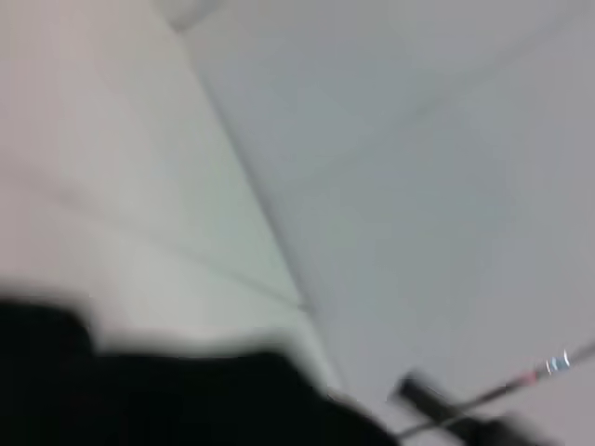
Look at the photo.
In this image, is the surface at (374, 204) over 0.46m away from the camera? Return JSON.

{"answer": true}

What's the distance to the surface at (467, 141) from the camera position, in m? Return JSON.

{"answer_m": 0.767}

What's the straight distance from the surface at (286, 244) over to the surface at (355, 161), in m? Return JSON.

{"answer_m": 0.159}

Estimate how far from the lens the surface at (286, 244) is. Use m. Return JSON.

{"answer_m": 0.835}

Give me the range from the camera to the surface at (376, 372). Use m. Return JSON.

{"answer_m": 0.744}

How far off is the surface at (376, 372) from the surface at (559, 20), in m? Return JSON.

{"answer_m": 0.522}

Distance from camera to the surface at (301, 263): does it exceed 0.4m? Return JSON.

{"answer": true}

